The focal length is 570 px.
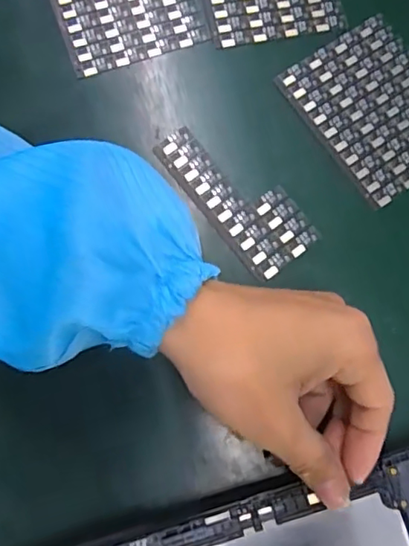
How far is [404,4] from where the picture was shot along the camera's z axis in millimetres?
680

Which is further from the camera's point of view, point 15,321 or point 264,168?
point 264,168

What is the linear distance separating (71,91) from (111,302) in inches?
6.58

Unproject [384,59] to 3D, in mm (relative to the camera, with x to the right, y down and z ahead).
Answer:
(110, -131, 339)

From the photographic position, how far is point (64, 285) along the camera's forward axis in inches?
8.42

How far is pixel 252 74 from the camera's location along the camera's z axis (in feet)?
1.098

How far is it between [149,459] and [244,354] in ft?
0.371

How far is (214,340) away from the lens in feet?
0.738

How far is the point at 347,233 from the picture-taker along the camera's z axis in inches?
12.58

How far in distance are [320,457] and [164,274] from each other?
0.107 metres

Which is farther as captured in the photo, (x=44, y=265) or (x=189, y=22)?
(x=189, y=22)

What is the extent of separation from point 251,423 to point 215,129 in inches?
6.86

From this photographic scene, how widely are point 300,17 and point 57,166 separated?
0.650 feet

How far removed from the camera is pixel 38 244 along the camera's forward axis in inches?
8.44

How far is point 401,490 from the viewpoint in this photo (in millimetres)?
271

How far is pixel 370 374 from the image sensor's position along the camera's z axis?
9.50 inches

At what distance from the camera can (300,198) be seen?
32.1 cm

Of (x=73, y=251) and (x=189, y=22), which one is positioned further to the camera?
(x=189, y=22)

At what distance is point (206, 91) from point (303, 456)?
209 millimetres

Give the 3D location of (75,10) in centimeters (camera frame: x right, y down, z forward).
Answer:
(-7.8, -15.9, 33.7)

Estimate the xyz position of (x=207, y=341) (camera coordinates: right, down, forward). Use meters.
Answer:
(0.001, 0.027, 0.225)
